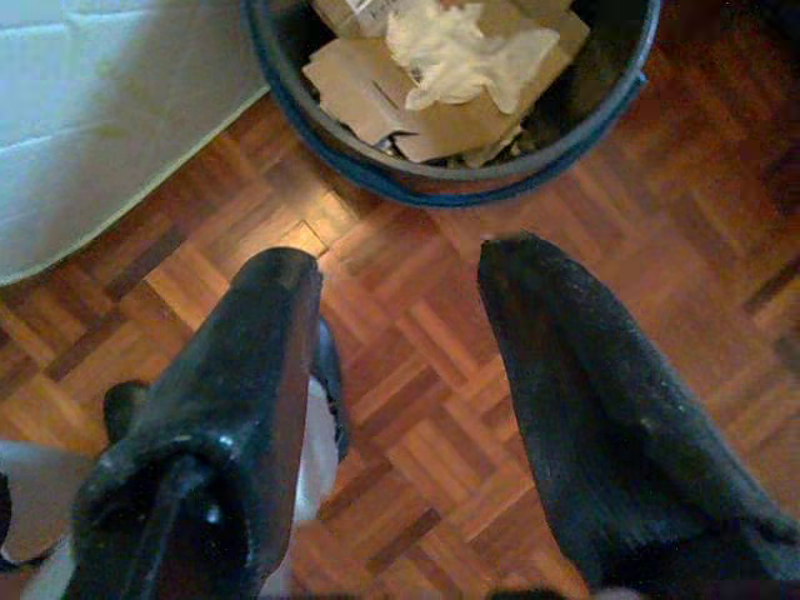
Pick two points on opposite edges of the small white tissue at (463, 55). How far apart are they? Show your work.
True size ≈ 13.0 cm
Opposite edges: (392, 53), (543, 59)
Size in the image = sqrt((543 - 392)^2 + (59 - 53)^2) = 151 px
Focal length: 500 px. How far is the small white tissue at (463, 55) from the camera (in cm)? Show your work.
Depth = focal length * true size / size in the image = 500 * 13.0 / 151 = 43.0 cm
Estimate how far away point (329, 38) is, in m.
0.45
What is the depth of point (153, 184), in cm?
58.6
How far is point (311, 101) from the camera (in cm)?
32.5
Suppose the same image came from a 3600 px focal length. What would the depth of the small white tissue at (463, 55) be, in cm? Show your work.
Depth = focal length * true size / size in the image = 3600 * 13.0 / 151 = 309.9 cm
